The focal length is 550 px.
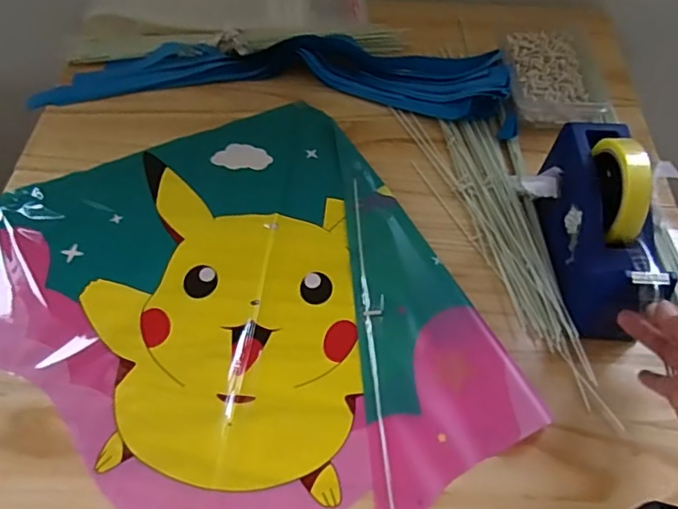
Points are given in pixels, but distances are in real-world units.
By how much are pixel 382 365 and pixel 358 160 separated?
0.255 metres

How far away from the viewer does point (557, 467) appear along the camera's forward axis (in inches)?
18.13

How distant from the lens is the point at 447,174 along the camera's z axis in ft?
2.108

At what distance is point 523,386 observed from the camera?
0.482m

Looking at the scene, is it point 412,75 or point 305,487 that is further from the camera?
point 412,75

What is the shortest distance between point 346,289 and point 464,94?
0.308 m

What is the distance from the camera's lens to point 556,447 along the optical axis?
473 millimetres

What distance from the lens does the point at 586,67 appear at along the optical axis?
72.3 cm

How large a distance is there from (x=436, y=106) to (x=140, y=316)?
435 millimetres

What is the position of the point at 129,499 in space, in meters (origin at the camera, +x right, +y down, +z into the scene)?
(-0.173, 0.203, 0.443)

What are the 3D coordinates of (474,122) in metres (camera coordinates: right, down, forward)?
(0.169, -0.163, 0.687)

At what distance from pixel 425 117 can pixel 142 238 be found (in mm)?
373

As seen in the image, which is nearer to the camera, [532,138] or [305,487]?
[305,487]

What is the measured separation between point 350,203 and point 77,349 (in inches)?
12.55

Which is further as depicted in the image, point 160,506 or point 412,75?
point 412,75

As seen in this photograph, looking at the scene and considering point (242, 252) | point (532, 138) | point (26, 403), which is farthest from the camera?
point (532, 138)

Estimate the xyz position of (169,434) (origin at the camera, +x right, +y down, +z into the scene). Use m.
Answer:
(-0.148, 0.157, 0.472)

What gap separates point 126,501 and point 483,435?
305mm

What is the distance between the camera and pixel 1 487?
44.6 centimetres

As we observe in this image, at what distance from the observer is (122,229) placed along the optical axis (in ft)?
1.966

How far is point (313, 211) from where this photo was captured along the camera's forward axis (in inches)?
24.04

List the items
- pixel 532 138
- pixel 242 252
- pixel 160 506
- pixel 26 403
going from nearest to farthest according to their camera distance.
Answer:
1. pixel 160 506
2. pixel 26 403
3. pixel 242 252
4. pixel 532 138

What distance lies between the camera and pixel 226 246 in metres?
0.584
